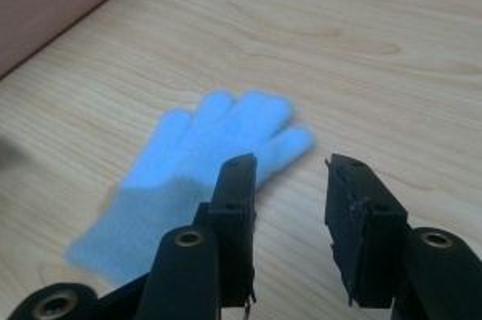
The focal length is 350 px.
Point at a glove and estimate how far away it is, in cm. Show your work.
Position in the image: (191, 176)
Opposite edges: (66, 259), (283, 98)
Span in pixels = sqrt((283 - 66)^2 + (259 - 98)^2) = 270 px
Physical span ≈ 13.5 cm
Distance from the camera = focal length * physical span / span in pixels = 350 * 13.5 / 270 = 17.5 cm
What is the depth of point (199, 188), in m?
0.167
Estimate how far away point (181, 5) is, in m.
0.282
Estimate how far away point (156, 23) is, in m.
0.273
